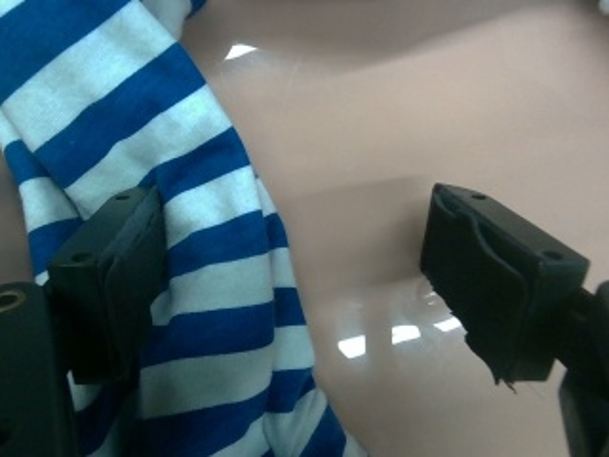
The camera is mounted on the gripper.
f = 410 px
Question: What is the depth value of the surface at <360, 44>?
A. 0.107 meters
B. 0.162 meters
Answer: A

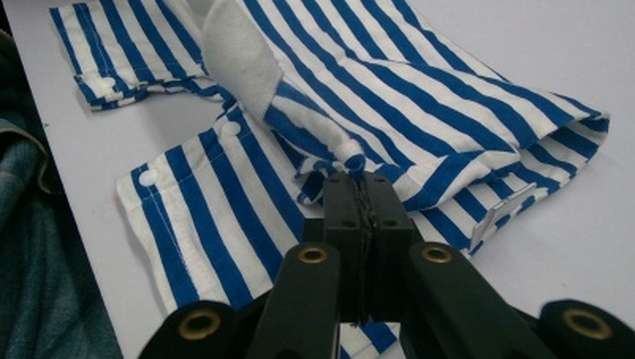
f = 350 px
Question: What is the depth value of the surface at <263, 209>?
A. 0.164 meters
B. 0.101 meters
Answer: A

